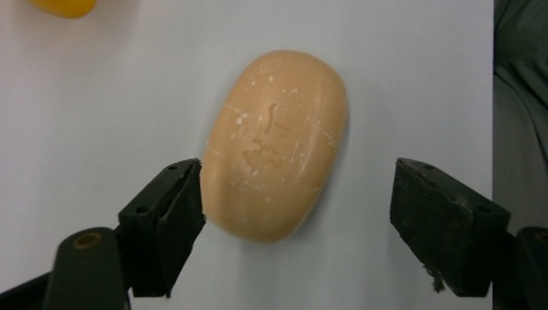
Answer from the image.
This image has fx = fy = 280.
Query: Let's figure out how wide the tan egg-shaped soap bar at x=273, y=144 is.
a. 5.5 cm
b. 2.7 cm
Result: a. 5.5 cm
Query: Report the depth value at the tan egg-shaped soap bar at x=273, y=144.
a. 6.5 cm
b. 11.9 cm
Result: b. 11.9 cm
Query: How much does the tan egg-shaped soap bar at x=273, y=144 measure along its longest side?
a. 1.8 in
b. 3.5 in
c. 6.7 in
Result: b. 3.5 in
